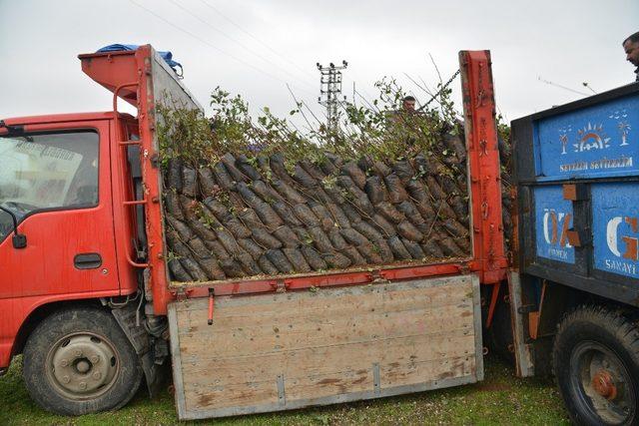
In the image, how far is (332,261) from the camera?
3.66m

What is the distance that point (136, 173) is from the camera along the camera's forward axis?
11.6 ft

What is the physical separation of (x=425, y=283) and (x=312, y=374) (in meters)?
1.13

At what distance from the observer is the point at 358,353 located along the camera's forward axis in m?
3.63

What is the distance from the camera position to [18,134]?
144 inches

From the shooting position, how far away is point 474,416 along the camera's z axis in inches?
139

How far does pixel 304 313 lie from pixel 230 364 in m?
0.67

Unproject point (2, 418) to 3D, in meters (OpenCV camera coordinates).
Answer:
(-2.64, 1.71, 3.87)

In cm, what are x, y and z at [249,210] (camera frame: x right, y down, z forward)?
(-55, -2, 363)

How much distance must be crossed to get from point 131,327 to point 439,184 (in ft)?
9.02

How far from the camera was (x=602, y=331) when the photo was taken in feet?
9.30

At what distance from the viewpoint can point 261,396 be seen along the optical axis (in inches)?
141

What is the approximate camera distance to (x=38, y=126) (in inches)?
145

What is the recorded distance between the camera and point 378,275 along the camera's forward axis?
364 centimetres

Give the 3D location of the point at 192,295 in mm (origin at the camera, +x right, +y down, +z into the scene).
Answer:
(-950, 618, 3473)

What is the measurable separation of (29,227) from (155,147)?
3.88 feet

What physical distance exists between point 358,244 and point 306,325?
751mm

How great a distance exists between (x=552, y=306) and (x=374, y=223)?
1459 millimetres
